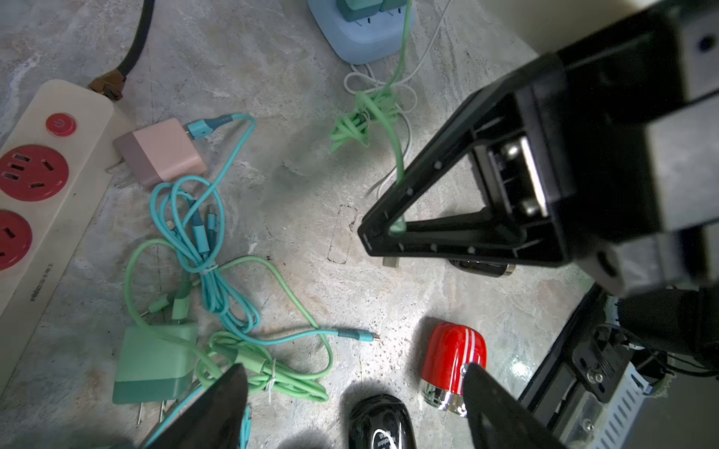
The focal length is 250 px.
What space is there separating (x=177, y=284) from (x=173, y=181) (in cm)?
7.7

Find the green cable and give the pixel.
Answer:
(397, 155)

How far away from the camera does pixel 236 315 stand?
20.9 centimetres

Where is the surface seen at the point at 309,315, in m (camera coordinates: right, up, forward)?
(-0.040, -0.071, 0.222)

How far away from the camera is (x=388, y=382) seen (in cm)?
23.2

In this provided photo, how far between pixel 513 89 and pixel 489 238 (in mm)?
53

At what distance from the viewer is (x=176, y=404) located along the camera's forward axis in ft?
0.625

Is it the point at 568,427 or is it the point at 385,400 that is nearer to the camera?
the point at 385,400

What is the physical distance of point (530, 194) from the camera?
8.8 cm

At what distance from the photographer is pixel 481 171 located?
0.096 metres

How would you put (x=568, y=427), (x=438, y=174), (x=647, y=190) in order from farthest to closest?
1. (x=568, y=427)
2. (x=438, y=174)
3. (x=647, y=190)

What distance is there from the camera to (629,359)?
293 millimetres

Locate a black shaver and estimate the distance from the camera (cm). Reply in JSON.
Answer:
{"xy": [379, 423], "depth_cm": 20.0}

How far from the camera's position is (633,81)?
0.066 metres

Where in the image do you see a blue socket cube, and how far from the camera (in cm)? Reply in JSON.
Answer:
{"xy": [362, 35], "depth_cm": 25.1}

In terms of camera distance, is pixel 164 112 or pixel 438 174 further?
pixel 164 112

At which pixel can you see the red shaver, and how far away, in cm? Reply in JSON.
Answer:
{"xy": [453, 362], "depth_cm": 22.4}

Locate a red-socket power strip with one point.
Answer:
[38,174]

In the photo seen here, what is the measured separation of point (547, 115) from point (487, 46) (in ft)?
1.139

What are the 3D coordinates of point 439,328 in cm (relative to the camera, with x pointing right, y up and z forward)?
(8.2, -9.0, 24.4)

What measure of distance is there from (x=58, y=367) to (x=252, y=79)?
0.264 m

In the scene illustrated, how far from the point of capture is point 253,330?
0.211 m
